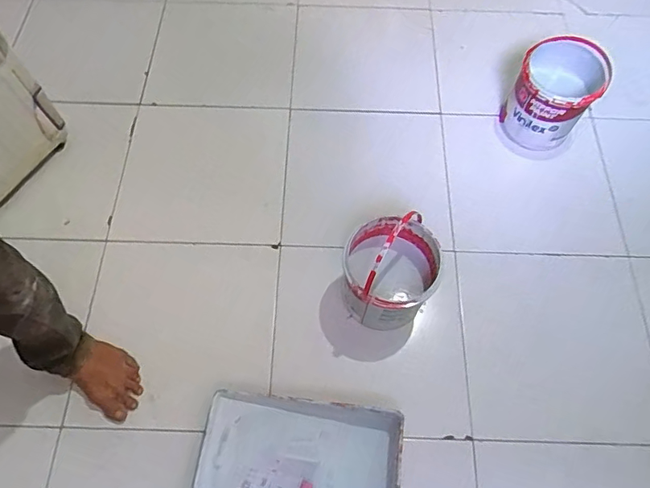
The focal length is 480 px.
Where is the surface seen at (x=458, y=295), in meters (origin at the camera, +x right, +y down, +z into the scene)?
(0.306, 0.117, 1.096)

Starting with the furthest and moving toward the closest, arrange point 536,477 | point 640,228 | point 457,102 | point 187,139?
point 457,102 → point 640,228 → point 187,139 → point 536,477

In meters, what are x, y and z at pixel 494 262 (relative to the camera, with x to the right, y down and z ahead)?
(0.395, 0.042, 1.120)

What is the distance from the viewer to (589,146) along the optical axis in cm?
116.6

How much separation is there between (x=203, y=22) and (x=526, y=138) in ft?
3.422

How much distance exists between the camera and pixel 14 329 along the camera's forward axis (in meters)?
0.779

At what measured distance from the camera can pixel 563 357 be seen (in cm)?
101.4

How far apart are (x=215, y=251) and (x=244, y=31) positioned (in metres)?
0.783

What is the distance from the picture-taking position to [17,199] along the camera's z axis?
113.6cm

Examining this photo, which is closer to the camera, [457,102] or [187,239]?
[187,239]

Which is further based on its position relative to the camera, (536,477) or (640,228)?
(640,228)

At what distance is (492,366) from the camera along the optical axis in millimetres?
1023

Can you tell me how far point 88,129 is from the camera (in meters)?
1.236

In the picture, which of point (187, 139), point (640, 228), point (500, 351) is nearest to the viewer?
point (500, 351)

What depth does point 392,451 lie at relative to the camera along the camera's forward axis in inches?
33.77

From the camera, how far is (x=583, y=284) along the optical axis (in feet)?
3.534

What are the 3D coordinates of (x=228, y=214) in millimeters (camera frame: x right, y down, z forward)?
(-236, -72, 1171)

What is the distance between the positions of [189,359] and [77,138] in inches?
25.37

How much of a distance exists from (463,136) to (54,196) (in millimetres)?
1060

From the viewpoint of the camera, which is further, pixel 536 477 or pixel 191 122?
pixel 191 122

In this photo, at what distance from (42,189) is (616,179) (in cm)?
153.9

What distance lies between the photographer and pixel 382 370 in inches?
39.06

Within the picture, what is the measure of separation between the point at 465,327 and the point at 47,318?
2.693 feet
